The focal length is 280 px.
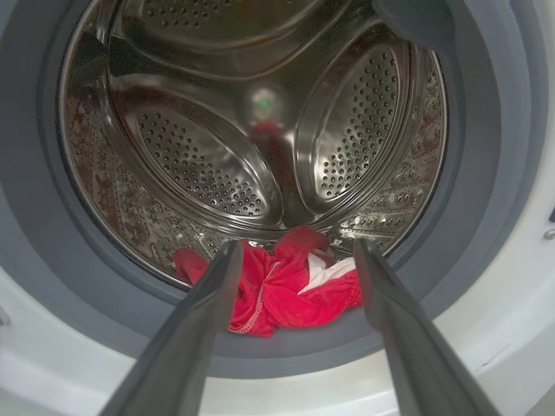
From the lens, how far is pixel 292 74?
43.7cm

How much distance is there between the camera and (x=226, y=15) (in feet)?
1.267

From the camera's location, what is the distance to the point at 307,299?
25.6cm

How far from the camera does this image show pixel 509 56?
0.116m

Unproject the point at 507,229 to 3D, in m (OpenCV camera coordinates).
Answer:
(0.147, 0.014, 0.169)

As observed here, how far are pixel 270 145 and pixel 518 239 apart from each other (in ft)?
1.279

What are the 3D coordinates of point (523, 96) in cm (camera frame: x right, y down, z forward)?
(12.0, -5.5, 12.6)

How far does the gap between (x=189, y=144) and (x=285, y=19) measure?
0.829 feet

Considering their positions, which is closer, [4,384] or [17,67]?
[17,67]

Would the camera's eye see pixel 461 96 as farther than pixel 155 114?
No

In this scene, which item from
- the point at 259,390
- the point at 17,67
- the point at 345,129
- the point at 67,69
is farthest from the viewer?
the point at 345,129

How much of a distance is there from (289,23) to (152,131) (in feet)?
0.923

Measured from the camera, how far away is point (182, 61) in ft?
1.394

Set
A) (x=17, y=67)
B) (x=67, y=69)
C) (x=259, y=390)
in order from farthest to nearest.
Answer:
1. (x=259, y=390)
2. (x=67, y=69)
3. (x=17, y=67)

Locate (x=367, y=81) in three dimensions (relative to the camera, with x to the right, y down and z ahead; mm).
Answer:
(140, -196, 423)

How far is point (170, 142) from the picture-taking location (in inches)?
19.68

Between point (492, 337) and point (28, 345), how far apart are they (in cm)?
36.4

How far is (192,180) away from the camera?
0.535 meters

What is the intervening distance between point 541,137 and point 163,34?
0.445 metres

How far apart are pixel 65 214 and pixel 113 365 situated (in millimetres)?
124

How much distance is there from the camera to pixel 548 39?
0.378ft

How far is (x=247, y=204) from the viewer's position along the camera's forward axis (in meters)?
0.553
